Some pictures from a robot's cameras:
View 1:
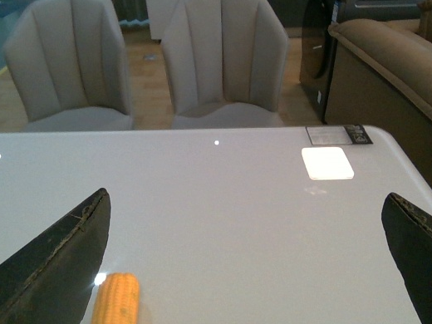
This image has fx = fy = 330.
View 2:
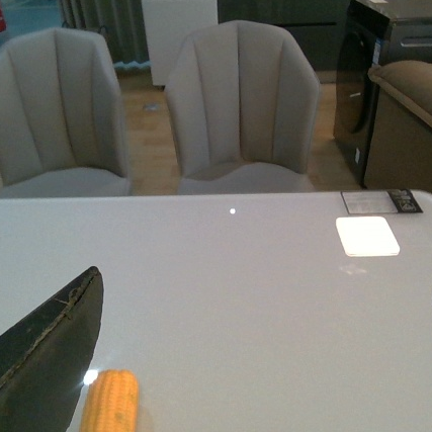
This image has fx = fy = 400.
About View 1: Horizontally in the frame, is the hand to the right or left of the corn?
right
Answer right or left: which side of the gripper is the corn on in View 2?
left
